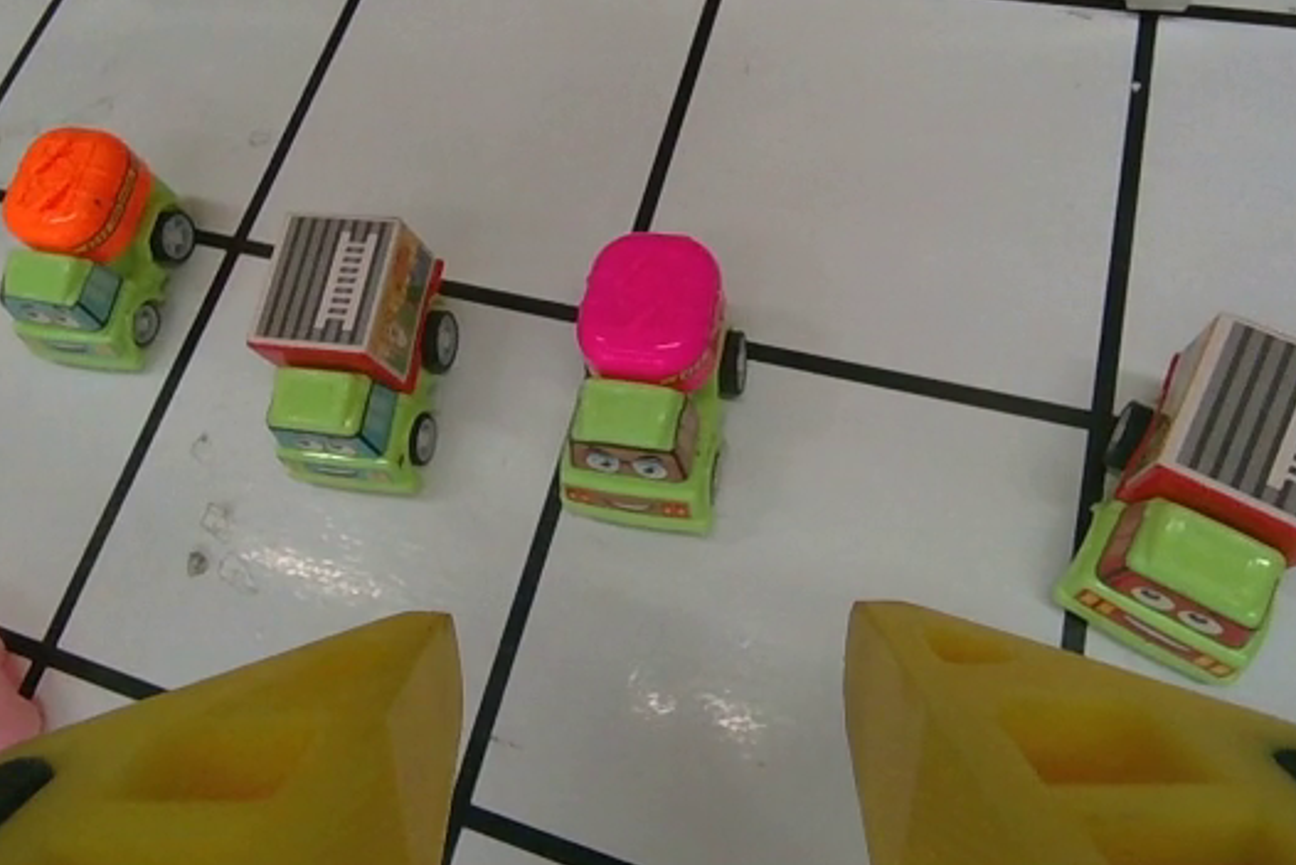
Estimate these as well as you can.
From where the picture was taken, the magenta-topped green truck at pixel (646, 378) is about 6.9 inches away.
Judging from the image, the magenta-topped green truck at pixel (646, 378) is about 2.2 inches long.
